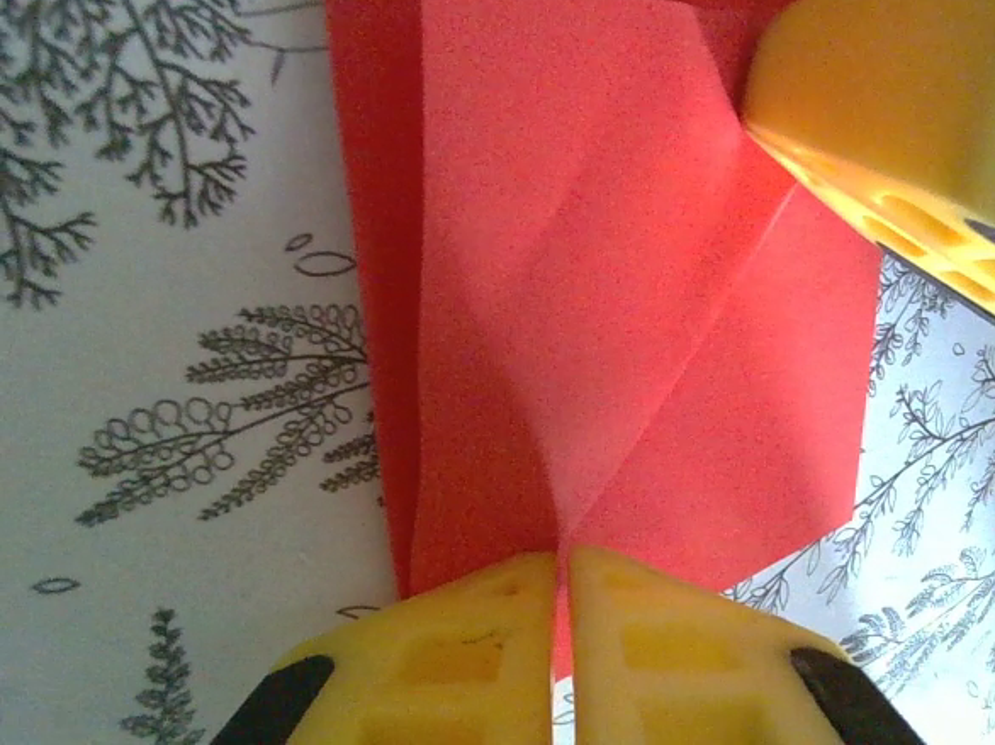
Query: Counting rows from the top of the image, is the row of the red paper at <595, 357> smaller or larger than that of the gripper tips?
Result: The row number is smaller for the red paper at <595, 357>.
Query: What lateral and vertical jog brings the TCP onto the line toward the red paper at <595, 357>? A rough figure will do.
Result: That's 0 cm right and 3 cm up.
